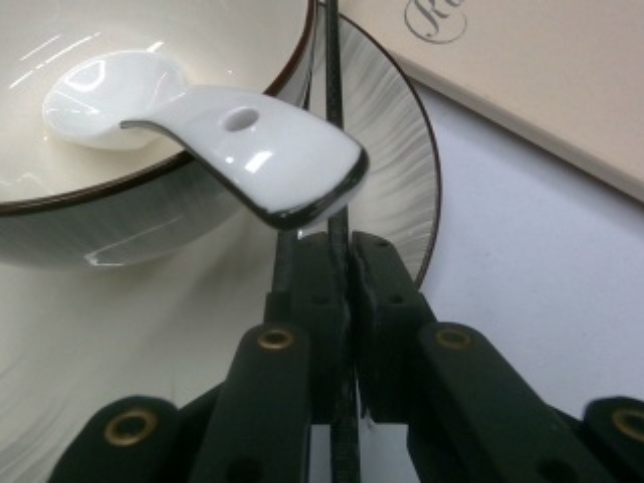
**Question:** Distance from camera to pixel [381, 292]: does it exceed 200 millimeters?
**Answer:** No

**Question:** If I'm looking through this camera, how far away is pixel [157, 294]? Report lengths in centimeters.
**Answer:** Approximately 13 centimeters

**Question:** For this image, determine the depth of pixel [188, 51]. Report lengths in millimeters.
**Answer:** Approximately 136 millimeters

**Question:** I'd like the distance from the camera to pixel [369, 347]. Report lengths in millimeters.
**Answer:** Approximately 80 millimeters

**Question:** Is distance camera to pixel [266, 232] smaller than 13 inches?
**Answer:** Yes

